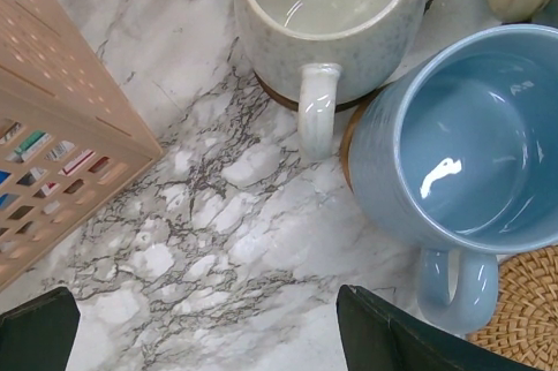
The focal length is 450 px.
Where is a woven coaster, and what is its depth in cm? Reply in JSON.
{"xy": [540, 328], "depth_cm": 25.1}
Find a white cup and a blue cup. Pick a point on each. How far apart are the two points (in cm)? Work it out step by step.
White cup: pixel (330, 23), depth ≈ 27.1 cm
Blue cup: pixel (470, 152), depth ≈ 25.4 cm
Difference across the image ≈ 11.1 cm
Depth difference = 27.1 − 25.4 = 1.7 cm
Total distance = √(difference across the image² + depth difference²) = √(11.1² + 1.7²) = 11.2 cm
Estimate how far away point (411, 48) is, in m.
0.274
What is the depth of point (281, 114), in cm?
29.2
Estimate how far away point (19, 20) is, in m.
0.219
